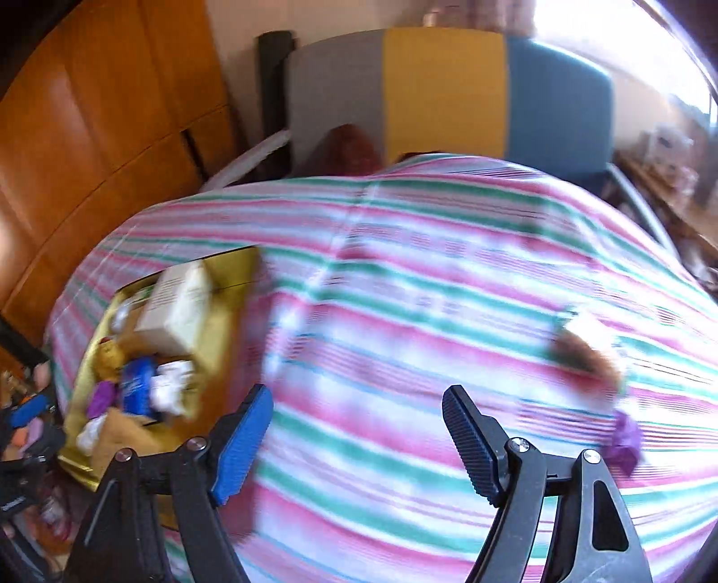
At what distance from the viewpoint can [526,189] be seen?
0.990 ft

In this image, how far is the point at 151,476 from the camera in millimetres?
54

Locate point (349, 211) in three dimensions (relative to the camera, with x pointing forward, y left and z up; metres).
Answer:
(0.379, 0.010, 0.147)

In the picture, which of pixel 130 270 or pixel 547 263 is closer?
pixel 547 263

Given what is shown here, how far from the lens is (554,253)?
0.284m

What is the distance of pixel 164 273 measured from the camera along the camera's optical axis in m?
0.270

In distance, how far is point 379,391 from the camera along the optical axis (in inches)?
8.59

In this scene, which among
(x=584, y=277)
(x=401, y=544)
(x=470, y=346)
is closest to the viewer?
(x=401, y=544)

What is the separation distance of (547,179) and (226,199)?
0.581 meters

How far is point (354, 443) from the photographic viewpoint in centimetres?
19.4

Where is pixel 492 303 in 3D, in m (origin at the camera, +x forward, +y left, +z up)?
(0.258, -0.138, 0.010)

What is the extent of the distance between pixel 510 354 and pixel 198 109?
1.455 metres

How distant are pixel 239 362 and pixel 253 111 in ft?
4.664

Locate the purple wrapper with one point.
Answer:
[626,442]

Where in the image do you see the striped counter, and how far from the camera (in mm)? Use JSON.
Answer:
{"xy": [404, 292], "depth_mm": 278}

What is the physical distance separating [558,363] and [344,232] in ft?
0.977

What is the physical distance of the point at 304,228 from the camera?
1.213ft

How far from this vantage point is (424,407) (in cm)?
20.6

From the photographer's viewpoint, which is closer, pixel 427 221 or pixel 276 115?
pixel 427 221
